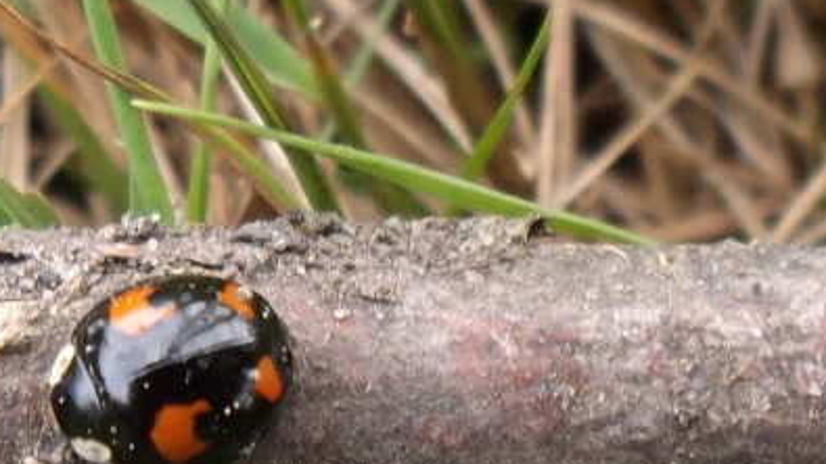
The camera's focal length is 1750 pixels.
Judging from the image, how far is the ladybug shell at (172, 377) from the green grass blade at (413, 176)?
Estimated: 0.5 inches.
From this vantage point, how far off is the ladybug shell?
1.7 inches or so.
